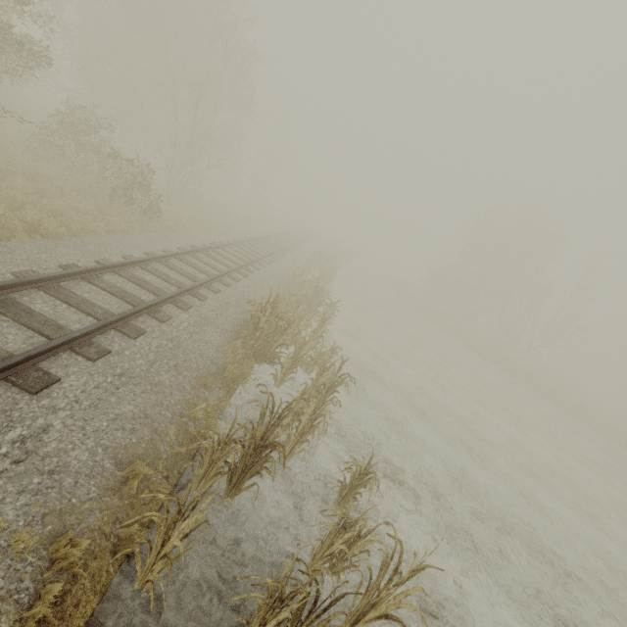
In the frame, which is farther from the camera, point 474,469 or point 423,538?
point 474,469

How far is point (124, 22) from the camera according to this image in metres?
21.1

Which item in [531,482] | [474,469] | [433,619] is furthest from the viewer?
[531,482]

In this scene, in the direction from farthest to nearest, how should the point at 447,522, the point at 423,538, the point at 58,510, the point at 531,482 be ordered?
the point at 531,482 → the point at 447,522 → the point at 423,538 → the point at 58,510

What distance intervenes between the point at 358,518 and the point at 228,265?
34.7 ft

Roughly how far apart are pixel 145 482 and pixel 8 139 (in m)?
18.1

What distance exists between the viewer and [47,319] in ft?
17.0

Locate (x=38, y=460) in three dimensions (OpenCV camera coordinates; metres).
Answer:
(-3.11, 1.67, 3.54)

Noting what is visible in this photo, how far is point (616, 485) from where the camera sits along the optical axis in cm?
1692

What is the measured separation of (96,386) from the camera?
4664 mm

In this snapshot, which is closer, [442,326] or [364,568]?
[364,568]

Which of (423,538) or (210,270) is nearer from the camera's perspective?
(423,538)

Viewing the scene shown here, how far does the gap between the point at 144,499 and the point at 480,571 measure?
6814 millimetres

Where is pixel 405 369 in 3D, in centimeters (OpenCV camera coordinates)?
(465, 286, 1593)

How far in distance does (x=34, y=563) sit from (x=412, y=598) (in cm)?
537

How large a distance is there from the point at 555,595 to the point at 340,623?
6.16 metres

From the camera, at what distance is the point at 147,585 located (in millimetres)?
3334

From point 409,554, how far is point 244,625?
11.5 feet

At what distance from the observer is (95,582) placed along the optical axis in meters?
3.25

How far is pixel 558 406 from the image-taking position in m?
28.6
